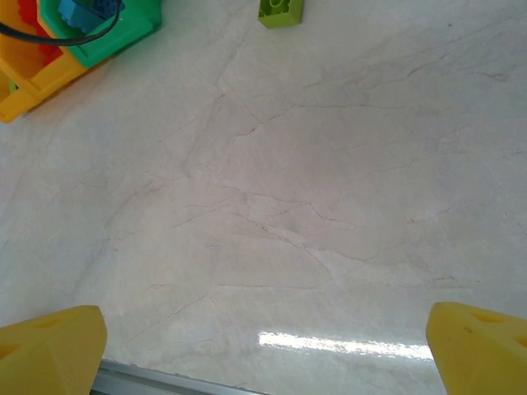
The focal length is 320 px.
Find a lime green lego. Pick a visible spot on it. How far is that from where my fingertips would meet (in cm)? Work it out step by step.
Where the fingertips would meet: pixel (264, 320), depth: about 9.3 cm
Lime green lego: pixel (277, 12), depth: about 27.4 cm
Forward = object depth - fingertip depth = 27.4 - 9.3 = 18.1 cm
Right of the fingertips: about 1.3 cm
Down from the fingertips: about -19.4 cm
Distance = sqrt(forward^2 + right^2 + down^2) = sqrt(18.1^2 + 1.3^2 + (-19.4)^2) = 26.6 cm
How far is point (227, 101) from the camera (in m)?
0.318
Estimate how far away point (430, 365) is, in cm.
21.6
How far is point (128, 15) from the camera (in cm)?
34.0
